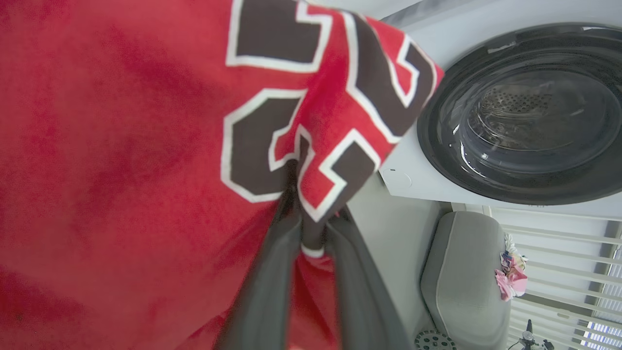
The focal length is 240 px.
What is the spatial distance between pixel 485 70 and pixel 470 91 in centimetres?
4.9

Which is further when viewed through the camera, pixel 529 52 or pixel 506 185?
pixel 506 185

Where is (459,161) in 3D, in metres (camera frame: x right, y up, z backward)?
(0.384, 0.028, -0.600)

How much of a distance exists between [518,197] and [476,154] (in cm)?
14.2

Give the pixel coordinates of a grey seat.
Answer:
(461, 267)

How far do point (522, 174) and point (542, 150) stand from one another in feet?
0.22

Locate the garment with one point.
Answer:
(121, 145)

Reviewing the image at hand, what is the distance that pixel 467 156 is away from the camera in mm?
591

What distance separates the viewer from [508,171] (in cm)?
57.0

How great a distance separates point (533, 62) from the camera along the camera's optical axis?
1.283 feet

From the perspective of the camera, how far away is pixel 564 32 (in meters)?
0.36

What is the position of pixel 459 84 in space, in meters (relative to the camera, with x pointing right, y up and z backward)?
(0.307, 0.178, -0.477)

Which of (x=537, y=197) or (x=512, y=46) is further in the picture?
(x=537, y=197)

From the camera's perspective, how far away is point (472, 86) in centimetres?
46.1

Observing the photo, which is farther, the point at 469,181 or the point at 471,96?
the point at 469,181

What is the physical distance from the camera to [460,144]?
57.8cm

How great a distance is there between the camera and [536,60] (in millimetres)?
387

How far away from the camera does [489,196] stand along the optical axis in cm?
59.8

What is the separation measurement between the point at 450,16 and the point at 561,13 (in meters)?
0.17
